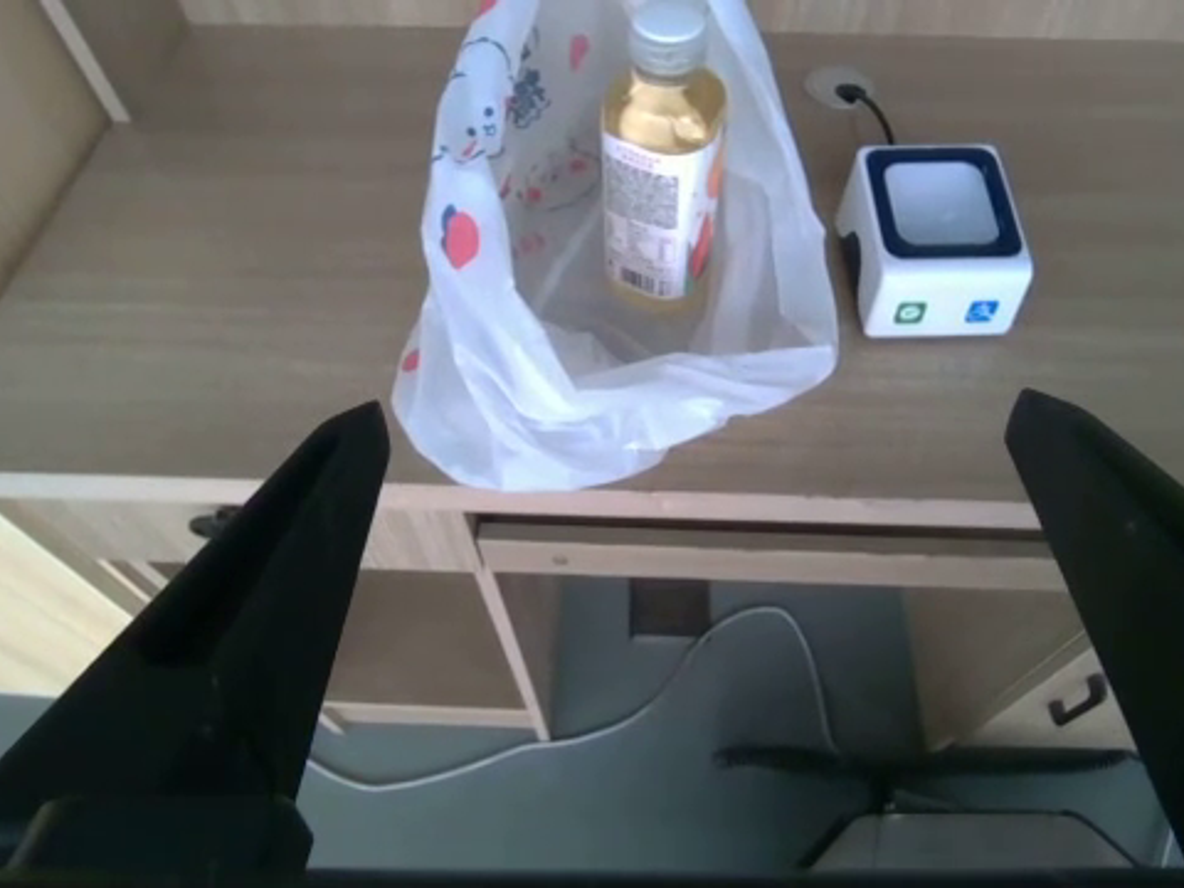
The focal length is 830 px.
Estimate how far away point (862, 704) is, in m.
1.099
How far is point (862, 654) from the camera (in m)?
1.138
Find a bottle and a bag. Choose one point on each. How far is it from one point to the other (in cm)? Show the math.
Bottle: pixel (664, 102), depth ≈ 42.2 cm
Bag: pixel (556, 386), depth ≈ 36.9 cm
Offset across the image ≈ 16.1 cm
Depth offset = 42.2 − 36.9 = 5.3 cm
Total distance = √(offset across the image² + depth offset²) = √(16.1² + 5.3²) = 16.9 cm
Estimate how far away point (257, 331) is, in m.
0.529
